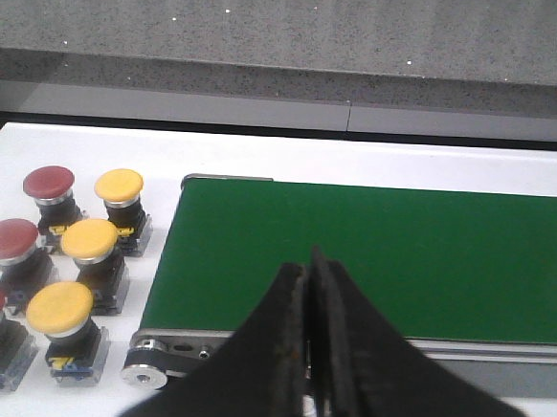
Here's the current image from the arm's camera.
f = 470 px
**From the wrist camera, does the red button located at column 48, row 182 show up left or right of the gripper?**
left

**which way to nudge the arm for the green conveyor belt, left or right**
From what I can see, right.

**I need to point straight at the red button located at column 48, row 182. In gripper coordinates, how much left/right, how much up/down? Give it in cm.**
It's 20.9 centimetres left and 6.3 centimetres down in the gripper's frame.

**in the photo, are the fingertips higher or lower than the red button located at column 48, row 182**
The fingertips are lower in the photo.

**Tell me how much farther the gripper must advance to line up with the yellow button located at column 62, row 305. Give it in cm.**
About 16.4 centimetres, forward only.

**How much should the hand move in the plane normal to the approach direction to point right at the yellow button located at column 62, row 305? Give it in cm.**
Shift 15.4 centimetres left and 10.7 centimetres down.

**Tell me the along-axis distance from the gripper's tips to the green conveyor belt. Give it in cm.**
About 21.6 centimetres.

